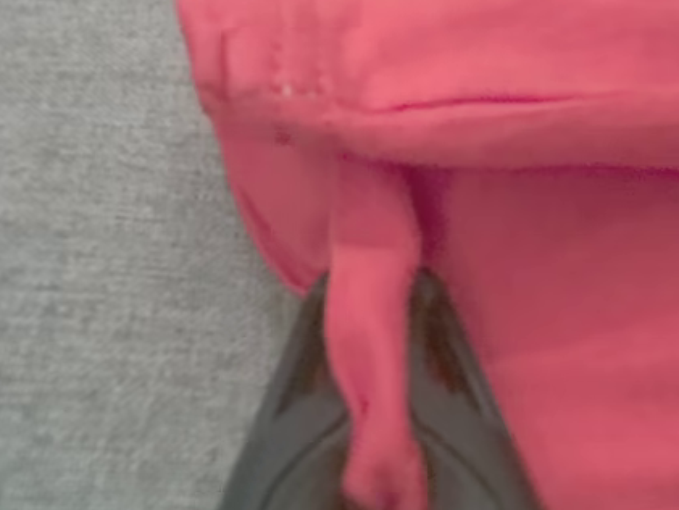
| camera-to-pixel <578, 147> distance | 90 millimeters |
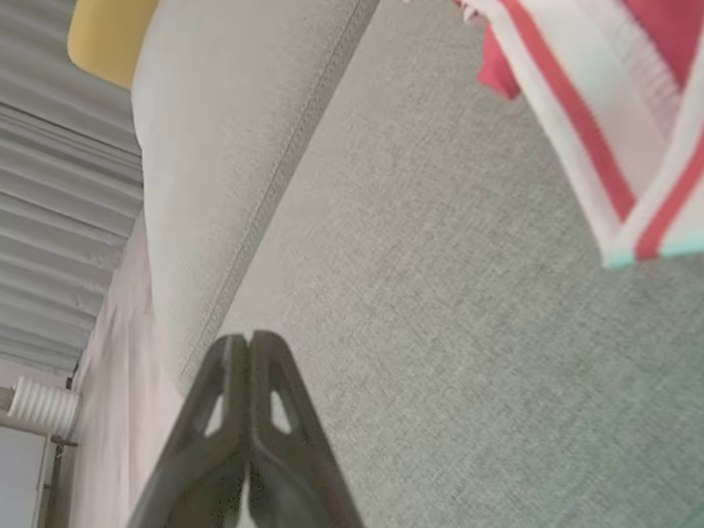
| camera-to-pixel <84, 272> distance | 3736 millimeters |
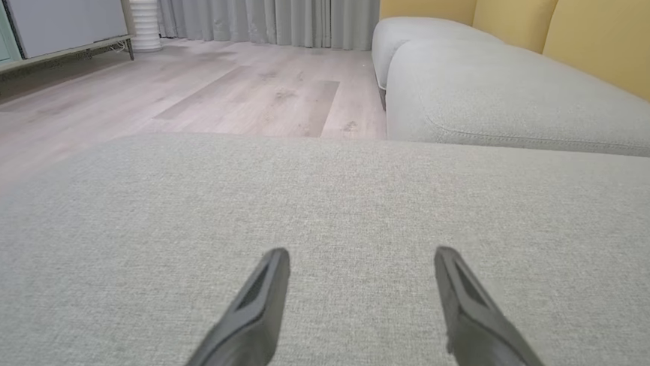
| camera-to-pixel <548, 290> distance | 191 millimeters |
